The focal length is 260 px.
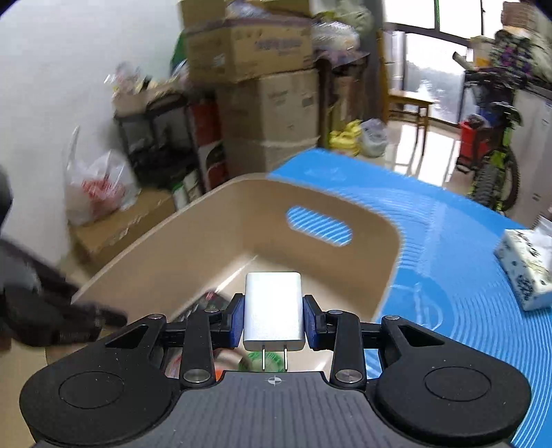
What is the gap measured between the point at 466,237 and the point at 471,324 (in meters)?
0.181

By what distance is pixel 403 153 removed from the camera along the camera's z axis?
5.719 feet

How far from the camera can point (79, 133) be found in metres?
0.788

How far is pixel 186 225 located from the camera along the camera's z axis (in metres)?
0.260

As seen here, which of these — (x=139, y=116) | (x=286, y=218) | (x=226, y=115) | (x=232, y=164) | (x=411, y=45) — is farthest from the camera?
(x=411, y=45)

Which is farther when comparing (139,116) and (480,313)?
(139,116)

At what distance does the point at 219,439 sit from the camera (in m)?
0.038

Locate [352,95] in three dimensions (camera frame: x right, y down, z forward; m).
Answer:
(0.514, -0.982, 1.465)

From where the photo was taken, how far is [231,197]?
295 millimetres

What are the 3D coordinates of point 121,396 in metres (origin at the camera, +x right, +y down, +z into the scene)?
(-0.035, 0.035, 0.043)

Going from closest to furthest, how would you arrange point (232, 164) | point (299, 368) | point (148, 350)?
point (148, 350)
point (299, 368)
point (232, 164)

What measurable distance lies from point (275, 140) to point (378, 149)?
946 millimetres

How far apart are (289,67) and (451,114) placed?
2466 millimetres

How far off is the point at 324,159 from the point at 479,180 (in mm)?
415

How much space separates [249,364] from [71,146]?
0.998m

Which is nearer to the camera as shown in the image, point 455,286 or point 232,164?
point 455,286

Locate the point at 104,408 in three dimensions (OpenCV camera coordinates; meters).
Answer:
(-0.037, 0.036, 0.038)

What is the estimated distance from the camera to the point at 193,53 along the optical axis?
710 mm

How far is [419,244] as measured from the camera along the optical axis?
0.359 m

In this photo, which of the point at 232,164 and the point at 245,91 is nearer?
the point at 245,91

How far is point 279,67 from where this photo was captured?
79.8cm

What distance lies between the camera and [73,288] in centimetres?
19.1

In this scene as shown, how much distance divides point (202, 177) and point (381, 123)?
126.1cm
